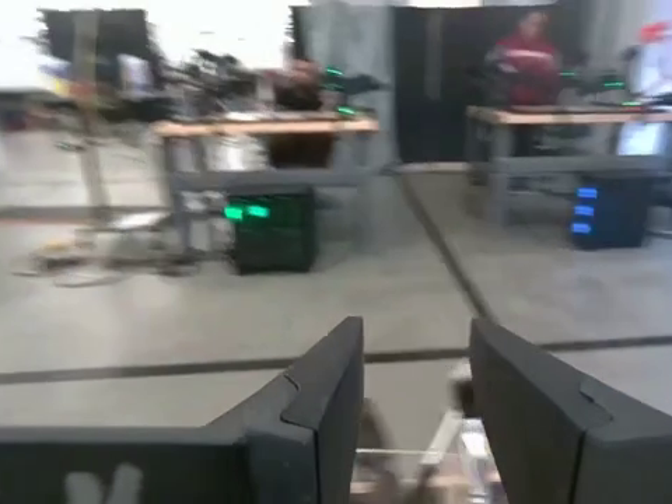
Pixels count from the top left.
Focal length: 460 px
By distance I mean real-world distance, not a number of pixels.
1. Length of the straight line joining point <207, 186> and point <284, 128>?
Close to 57.4 centimeters.
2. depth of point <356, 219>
About 353.2 centimeters from the camera.
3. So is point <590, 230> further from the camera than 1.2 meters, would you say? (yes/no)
Yes.
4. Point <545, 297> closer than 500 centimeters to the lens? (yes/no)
Yes.
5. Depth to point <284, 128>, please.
I'd say 255.8 centimeters.
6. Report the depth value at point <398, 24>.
Roughly 364.3 centimeters from the viewpoint.
